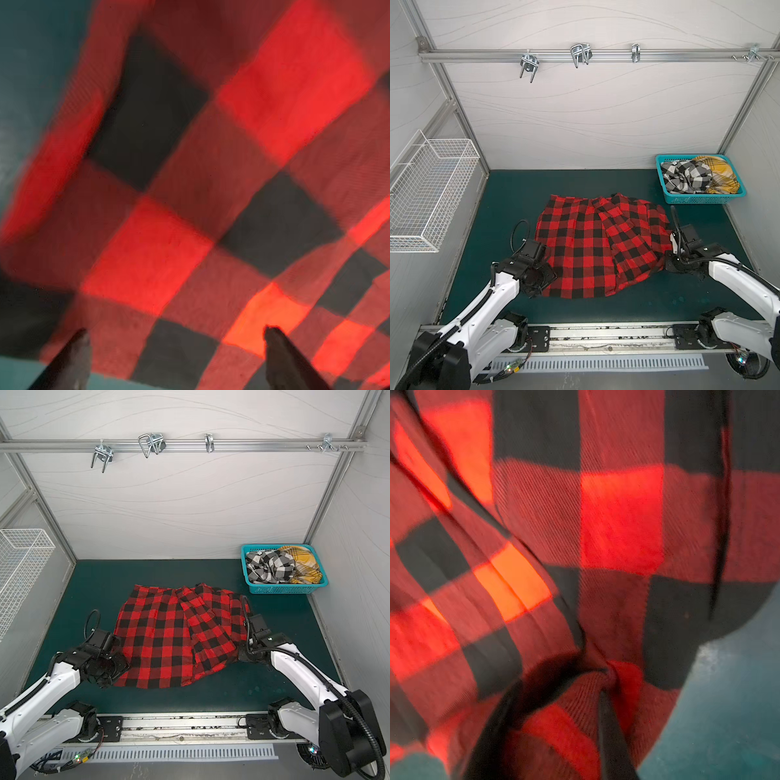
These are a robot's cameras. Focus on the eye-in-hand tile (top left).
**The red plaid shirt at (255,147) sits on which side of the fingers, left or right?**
Right

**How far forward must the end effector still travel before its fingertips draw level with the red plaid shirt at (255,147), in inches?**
1.4 inches

